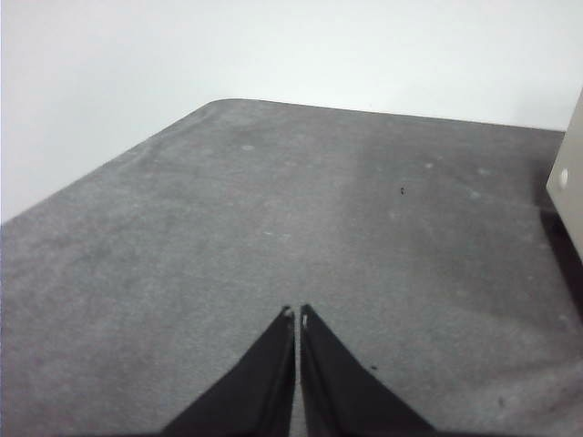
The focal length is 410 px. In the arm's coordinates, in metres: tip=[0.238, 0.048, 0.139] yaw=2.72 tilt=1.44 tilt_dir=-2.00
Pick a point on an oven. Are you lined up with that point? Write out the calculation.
Oven: pixel (569, 182)
Going straight down, the gripper lands: below the image
Offset right in the image ≈ 0.231 m
Offset up in the image ≈ 0.232 m
Image right, in the arm's axes = (cos(yaw), sin(yaw)) = (cos(2.72), sin(2.72)) = (-0.912, 0.409)
Image up, in the arm's axes = (-sin(yaw), cos(yaw)) = (-0.409, -0.912)
Move = offset right · image right + offset up · image up = 0.231 · (-0.912, 0.409) + 0.232 · (-0.409, -0.912) = (-0.306, -0.117) m
New position = tip + move = (0.238, 0.048) + (-0.306, -0.117) = (-0.068, -0.069) m
Length of the move = √((-0.306)² + (-0.117)²) = 0.328 m
Lined up (within 0.02 m)? 0.328 ≥ 0.02, so no
